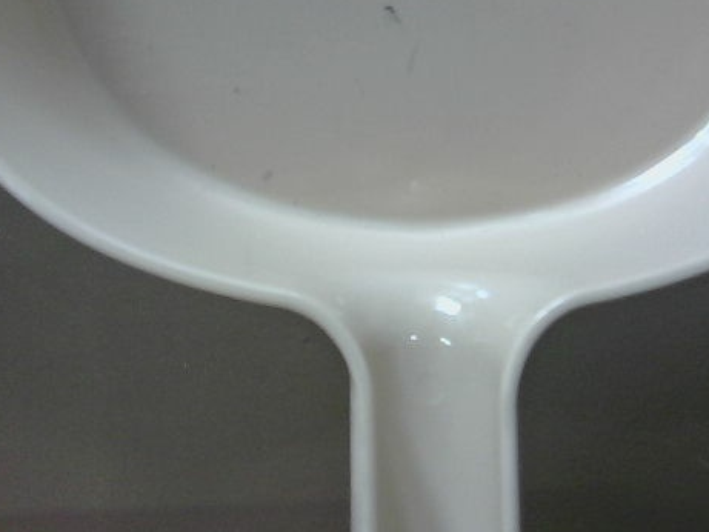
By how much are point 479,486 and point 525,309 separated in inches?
1.74

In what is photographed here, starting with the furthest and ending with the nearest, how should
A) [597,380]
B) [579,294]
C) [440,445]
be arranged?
[597,380] > [579,294] > [440,445]

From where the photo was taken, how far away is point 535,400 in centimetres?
28.3

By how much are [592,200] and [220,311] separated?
5.59 inches

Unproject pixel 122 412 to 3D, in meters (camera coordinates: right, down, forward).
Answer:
(-0.087, 0.055, 0.271)

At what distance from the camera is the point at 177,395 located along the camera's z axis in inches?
10.70

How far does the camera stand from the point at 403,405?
158 mm

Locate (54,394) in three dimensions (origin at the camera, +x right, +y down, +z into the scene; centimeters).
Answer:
(-11.0, 4.7, 26.8)

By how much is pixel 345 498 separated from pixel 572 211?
15.4 centimetres

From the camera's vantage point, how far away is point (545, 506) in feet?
0.948

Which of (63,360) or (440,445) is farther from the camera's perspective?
(63,360)

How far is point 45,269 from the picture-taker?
263 mm

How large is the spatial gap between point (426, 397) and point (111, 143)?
0.109 metres

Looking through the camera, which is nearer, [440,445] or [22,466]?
[440,445]

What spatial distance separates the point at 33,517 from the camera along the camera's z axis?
0.896ft

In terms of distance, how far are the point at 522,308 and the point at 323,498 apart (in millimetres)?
145

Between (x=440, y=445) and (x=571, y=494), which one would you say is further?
(x=571, y=494)

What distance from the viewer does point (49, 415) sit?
26.9cm

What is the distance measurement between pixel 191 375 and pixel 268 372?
29 mm

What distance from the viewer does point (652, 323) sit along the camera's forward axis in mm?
283

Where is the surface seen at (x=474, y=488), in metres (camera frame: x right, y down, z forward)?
(0.025, 0.047, 0.150)

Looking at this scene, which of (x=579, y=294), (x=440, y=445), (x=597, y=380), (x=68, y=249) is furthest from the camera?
(x=597, y=380)

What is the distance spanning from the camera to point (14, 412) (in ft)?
0.879
